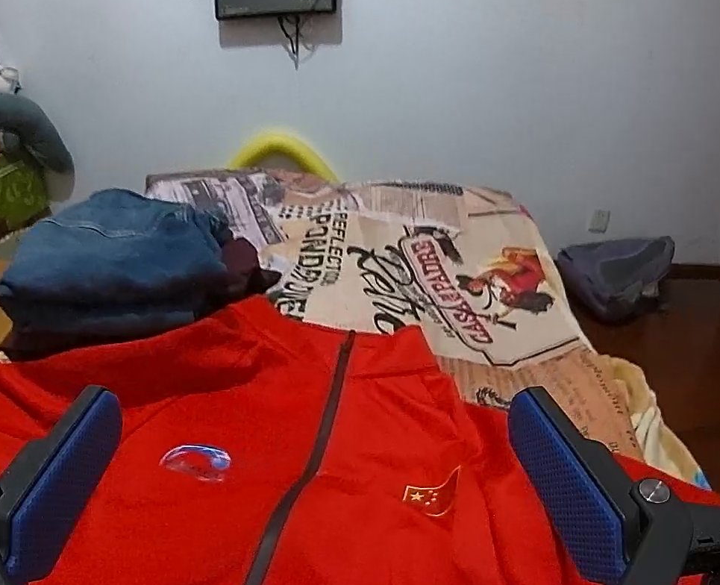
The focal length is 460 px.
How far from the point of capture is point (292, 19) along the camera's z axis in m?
1.30

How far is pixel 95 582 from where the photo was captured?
0.23 metres

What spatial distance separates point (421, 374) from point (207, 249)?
0.25 m

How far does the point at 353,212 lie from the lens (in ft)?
2.59

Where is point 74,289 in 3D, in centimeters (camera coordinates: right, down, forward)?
(-26.9, 0.1, 37.6)

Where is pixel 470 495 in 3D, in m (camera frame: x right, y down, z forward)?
(0.080, 0.142, 0.295)

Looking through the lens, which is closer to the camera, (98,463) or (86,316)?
(98,463)

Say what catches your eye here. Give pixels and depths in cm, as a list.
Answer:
- backpack (615,270): 140.7 cm
- red zip-up fleece jacket (295,516): 29.2 cm
- printed bedspread (438,278): 71.1 cm

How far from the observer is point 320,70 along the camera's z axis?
4.576ft

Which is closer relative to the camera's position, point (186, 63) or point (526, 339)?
point (526, 339)

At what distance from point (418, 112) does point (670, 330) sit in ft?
4.00

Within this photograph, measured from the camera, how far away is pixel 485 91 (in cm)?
141.7

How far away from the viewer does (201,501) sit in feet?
1.06

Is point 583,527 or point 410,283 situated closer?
point 583,527

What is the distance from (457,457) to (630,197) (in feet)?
5.42

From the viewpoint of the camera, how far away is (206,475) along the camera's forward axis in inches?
13.63

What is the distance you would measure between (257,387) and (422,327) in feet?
0.72

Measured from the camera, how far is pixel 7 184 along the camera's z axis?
1.30 meters
